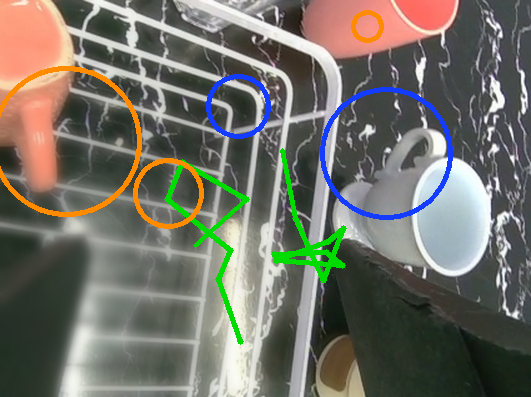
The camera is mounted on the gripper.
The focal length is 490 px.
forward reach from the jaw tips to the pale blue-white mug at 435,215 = 15.6 centimeters.
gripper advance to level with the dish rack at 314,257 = 6.2 centimeters.
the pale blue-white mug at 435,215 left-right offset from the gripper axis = Right 17.6 centimeters.
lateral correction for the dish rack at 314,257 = Right.
